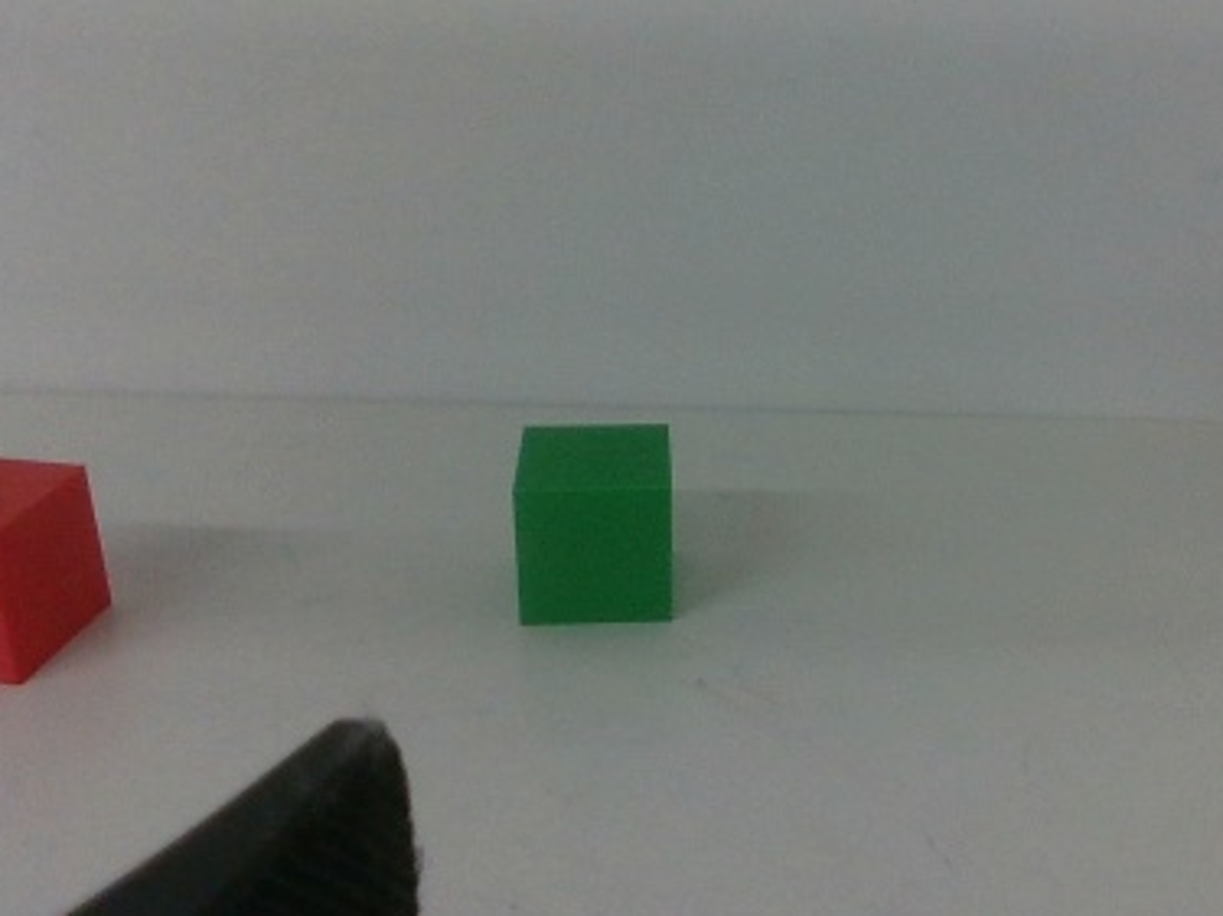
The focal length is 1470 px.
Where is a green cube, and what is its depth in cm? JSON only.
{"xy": [595, 471], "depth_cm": 48.9}
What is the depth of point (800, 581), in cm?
52.3
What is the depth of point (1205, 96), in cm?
61.3
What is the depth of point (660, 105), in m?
0.613
